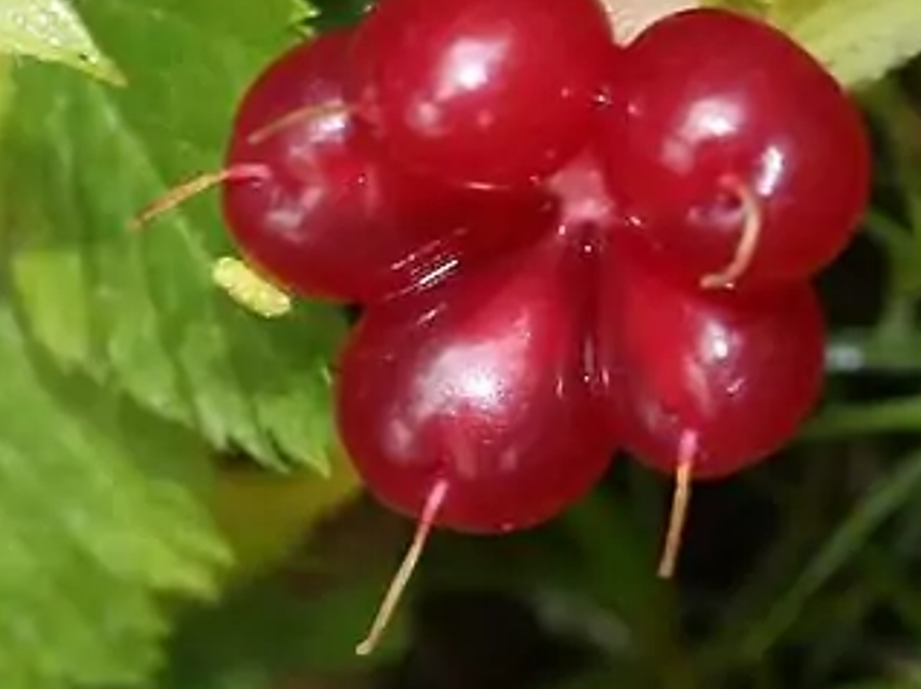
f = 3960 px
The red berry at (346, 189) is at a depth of 11.6 cm.
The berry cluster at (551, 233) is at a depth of 11.7 cm.
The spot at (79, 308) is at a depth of 13.8 cm.
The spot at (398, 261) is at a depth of 11.8 cm.
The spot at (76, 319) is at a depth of 13.8 cm.
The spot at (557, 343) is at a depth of 11.6 cm.
